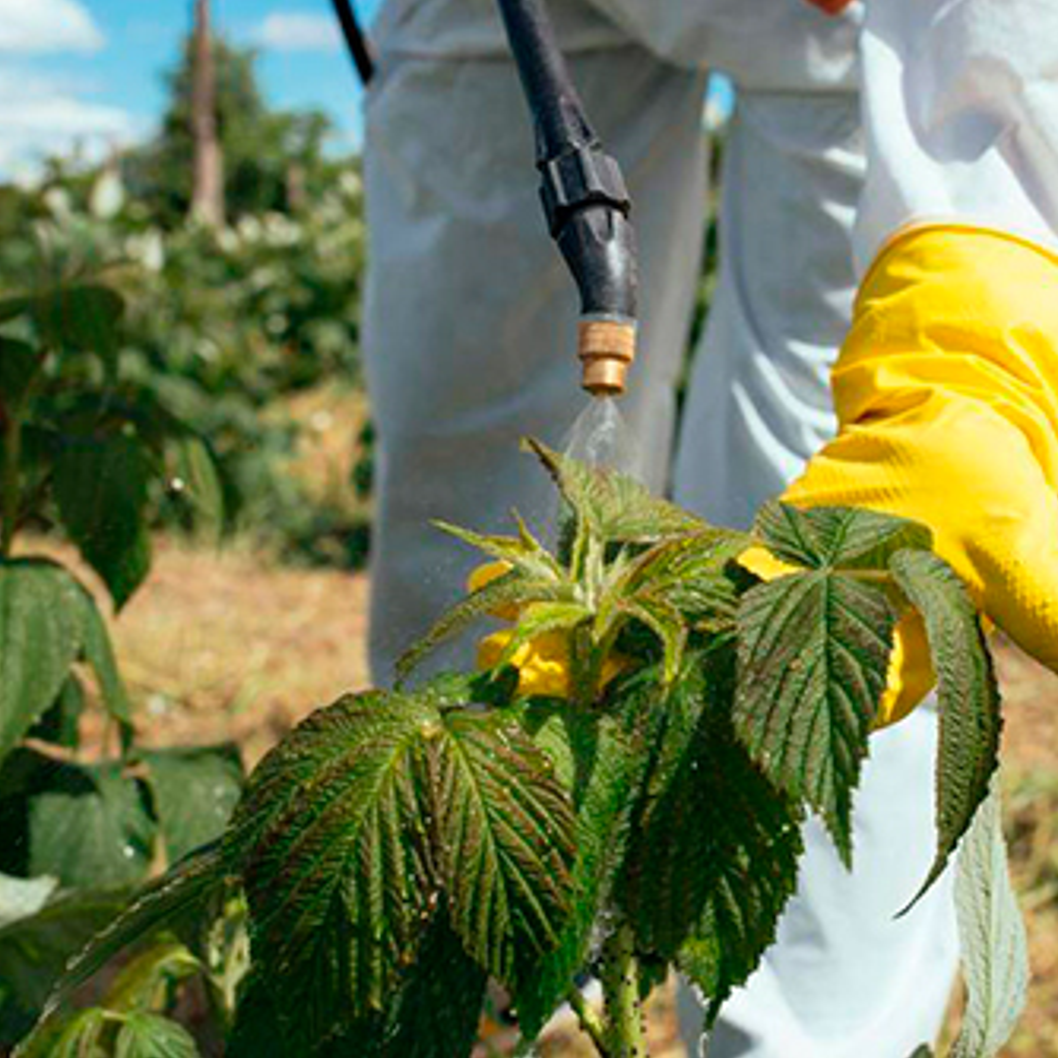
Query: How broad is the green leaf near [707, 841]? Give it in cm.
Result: 5.8
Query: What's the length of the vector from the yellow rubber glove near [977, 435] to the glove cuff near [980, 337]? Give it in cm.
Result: 6.6
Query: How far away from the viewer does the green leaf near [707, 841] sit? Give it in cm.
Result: 94.1
